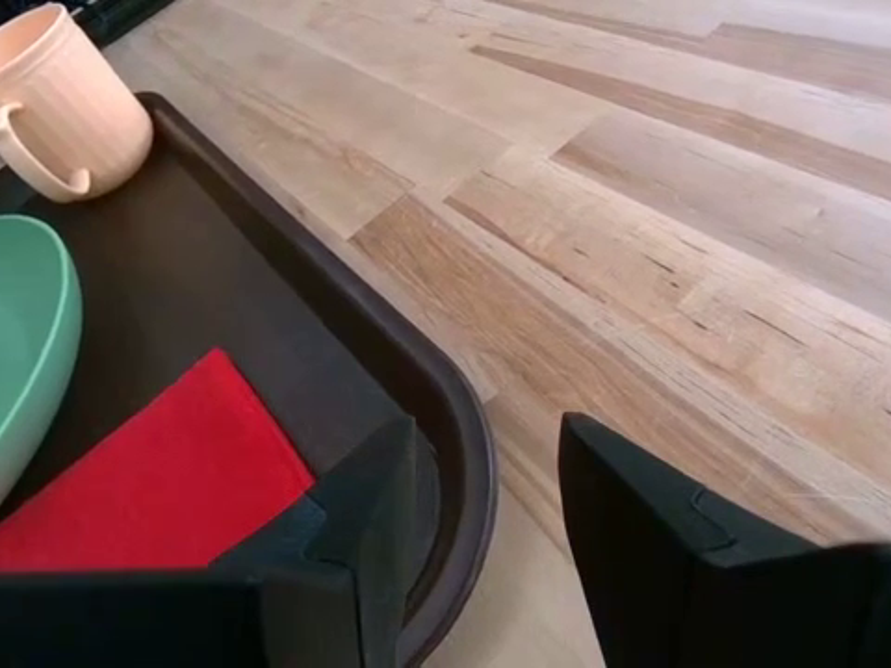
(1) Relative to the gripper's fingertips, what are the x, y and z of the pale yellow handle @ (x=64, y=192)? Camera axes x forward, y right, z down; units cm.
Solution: (23.9, -22.3, -10.2)
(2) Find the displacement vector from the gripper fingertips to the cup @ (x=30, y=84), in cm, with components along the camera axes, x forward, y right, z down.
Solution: (21.4, -22.6, -15.5)
